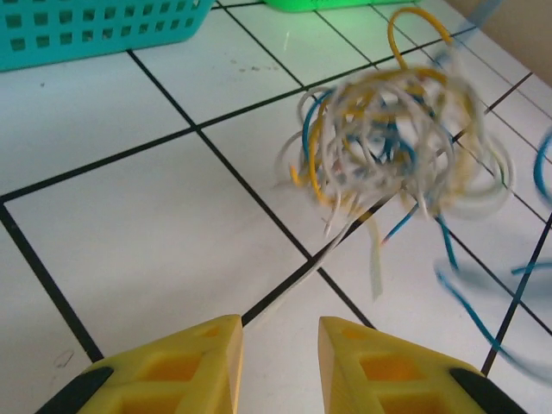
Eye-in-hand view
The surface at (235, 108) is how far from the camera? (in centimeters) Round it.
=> 22 cm.
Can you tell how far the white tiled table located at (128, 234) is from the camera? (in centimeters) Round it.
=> 15 cm.
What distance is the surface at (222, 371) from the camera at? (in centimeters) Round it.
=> 6 cm.
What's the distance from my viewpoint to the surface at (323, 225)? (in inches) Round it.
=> 7 in.
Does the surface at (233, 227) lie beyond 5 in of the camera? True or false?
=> True.
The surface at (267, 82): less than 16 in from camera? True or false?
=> True.
